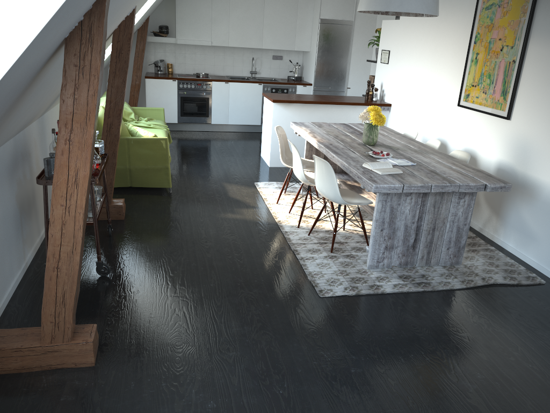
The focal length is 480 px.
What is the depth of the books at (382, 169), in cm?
370.9
